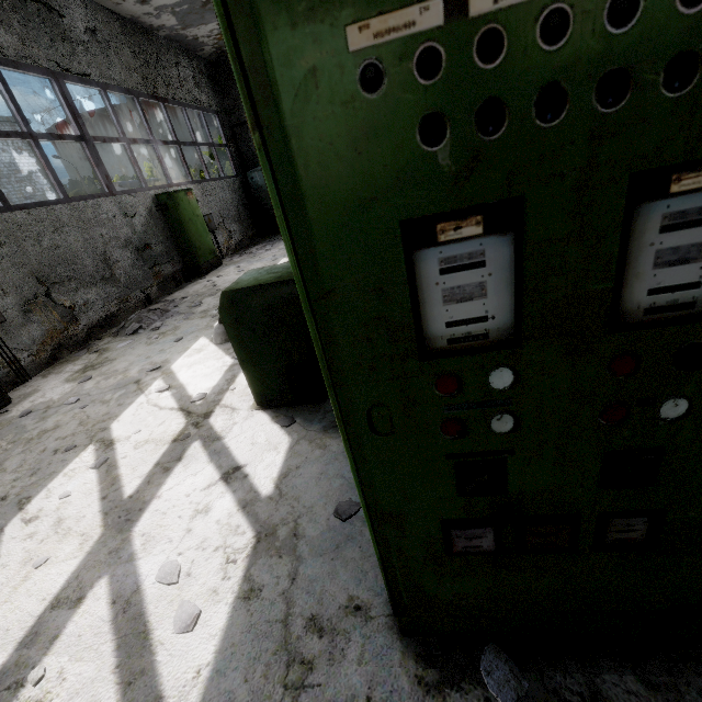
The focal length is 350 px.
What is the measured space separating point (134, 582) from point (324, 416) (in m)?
1.85

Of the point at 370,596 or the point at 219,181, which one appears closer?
the point at 370,596

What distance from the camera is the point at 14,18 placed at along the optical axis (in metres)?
6.74

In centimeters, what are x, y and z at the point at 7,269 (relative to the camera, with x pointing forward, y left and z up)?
(602, 590, 140)

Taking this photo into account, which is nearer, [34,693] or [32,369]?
[34,693]

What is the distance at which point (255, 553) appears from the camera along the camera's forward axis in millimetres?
2312

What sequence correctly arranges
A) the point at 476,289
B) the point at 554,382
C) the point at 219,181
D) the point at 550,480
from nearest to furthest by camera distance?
the point at 476,289, the point at 554,382, the point at 550,480, the point at 219,181

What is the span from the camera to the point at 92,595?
7.54 feet

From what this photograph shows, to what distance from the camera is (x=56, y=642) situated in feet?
6.82

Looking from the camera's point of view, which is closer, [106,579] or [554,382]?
[554,382]

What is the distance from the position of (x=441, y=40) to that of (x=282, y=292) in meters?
2.64

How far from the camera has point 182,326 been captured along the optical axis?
6.95 m

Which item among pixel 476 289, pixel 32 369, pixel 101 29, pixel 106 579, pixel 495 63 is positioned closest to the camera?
pixel 495 63

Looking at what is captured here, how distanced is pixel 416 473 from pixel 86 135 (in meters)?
10.7

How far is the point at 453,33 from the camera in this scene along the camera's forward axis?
0.62 m

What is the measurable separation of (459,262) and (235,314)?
2833 mm

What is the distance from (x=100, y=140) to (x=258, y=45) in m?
10.6

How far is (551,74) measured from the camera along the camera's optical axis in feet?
2.08

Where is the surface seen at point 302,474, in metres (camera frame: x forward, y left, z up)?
(2.84, 0.39, -1.00)

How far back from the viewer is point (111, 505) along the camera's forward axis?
2.99 metres

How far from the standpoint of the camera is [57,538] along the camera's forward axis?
2793 mm

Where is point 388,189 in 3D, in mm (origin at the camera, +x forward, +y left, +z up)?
(752, -81, 347)

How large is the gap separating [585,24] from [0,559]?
4353 mm
